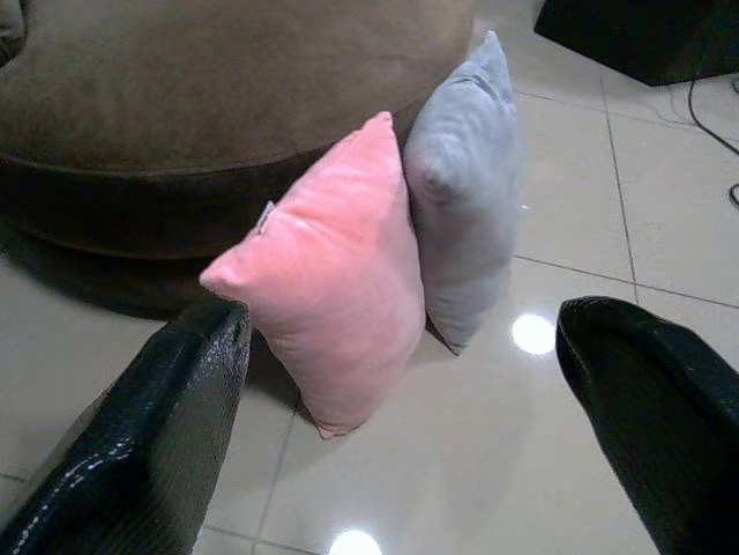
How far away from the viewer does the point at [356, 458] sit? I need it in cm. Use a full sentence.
From the viewpoint of this photo, the point at [356, 458] is 66.2 cm away.
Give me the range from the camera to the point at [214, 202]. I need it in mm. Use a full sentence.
The camera is separated from the point at [214, 202] by 506 mm.
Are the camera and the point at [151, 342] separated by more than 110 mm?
No
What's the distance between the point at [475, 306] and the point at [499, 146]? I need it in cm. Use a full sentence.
Taking depth into account, the point at [475, 306] and the point at [499, 146] are 25.6 cm apart.
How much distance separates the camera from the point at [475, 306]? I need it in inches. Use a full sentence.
In this image, the depth of the point at [475, 306] is roughly 27.8 in.
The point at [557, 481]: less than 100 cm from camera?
Yes
